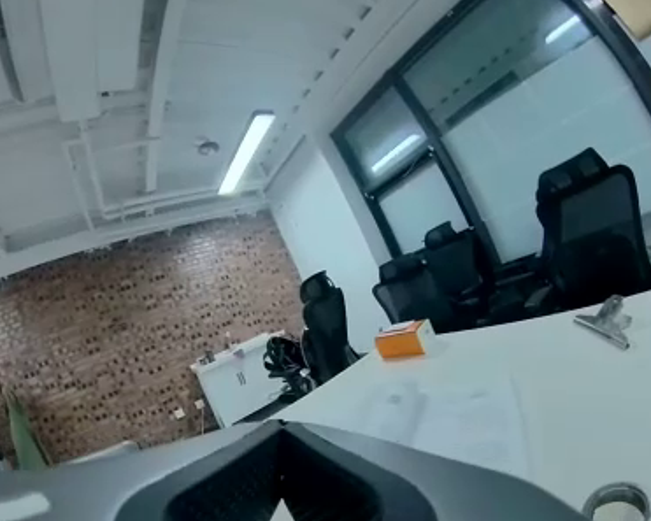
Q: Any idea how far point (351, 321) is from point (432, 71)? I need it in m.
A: 2.65
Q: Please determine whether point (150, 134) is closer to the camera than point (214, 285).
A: yes
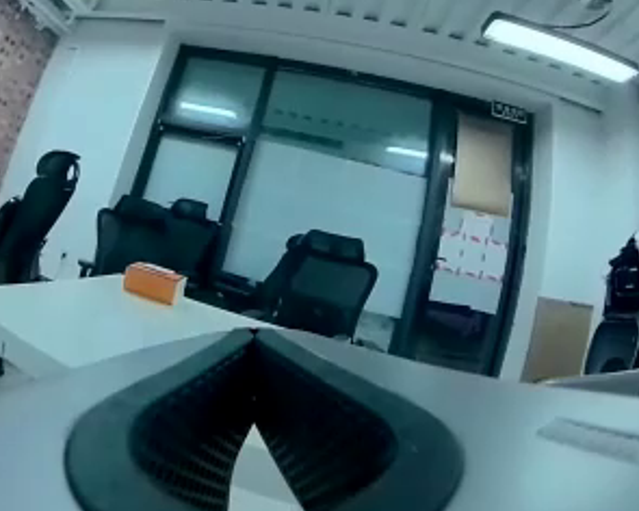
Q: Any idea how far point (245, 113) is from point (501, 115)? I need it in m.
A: 2.18
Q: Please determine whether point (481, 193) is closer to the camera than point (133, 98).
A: no
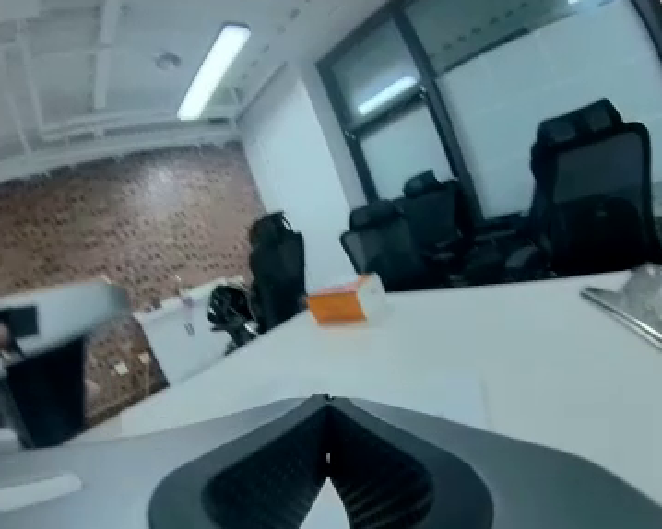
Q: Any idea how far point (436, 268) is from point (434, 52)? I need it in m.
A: 1.69
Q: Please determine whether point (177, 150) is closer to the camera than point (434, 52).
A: no
